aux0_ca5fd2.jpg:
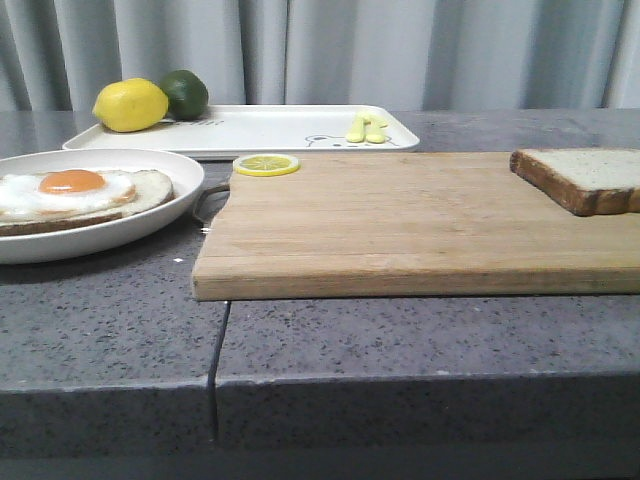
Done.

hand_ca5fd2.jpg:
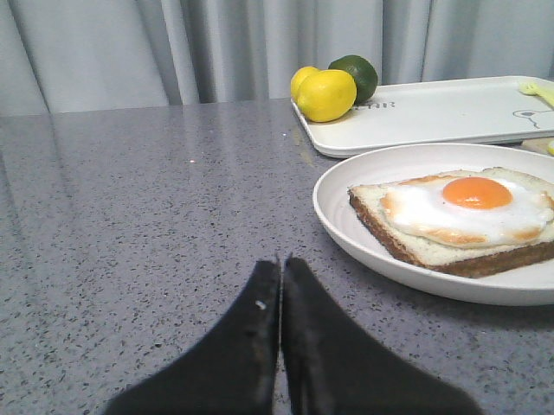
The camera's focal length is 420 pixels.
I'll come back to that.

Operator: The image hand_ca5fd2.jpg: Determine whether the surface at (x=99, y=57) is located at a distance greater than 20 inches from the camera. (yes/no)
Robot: yes
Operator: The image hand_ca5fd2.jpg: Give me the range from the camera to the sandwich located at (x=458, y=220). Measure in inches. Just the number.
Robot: 9.9
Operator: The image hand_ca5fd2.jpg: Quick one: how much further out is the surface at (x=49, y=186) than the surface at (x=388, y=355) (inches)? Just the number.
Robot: 13.4
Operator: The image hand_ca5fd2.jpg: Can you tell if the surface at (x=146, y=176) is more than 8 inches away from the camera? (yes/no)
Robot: yes
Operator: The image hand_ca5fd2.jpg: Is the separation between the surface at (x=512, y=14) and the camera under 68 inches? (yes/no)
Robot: yes
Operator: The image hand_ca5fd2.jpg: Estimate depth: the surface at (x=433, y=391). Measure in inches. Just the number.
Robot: 2.4
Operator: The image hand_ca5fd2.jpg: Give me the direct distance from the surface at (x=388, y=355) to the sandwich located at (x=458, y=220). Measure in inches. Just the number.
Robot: 7.9
